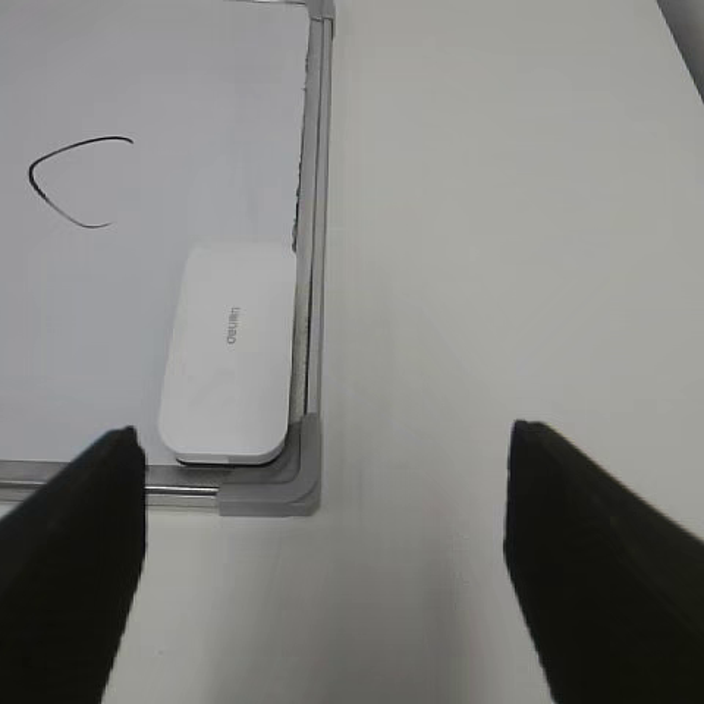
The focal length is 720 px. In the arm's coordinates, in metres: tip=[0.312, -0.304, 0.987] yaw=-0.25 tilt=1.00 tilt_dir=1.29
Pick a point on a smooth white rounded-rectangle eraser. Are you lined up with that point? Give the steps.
Smooth white rounded-rectangle eraser: at (228, 352)
Where the gripper would land if lowered straight down: (286, 671)
Gap right in the image ≈ -0.033 m
Gap up in the image ≈ 0.141 m
Image right, in the arm's axes = (cos(yaw), sin(yaw)) = (cos(-0.25), sin(-0.25)) = (0.969, -0.247)
Image up, in the arm's axes = (-sin(yaw), cos(yaw)) = (0.247, 0.969)
Move = gap right * image right + gap up * image up = -0.033 * (0.969, -0.247) + 0.141 * (0.247, 0.969) = (0.003, 0.145) m
Target = tip + move = (0.312, -0.304) + (0.003, 0.145) = (0.315, -0.159) m
Distance to move = sqrt(0.003^2 + 0.145^2) = 0.145 m
Lined up (within 0.02 m)? 0.145 >= 0.02, so no
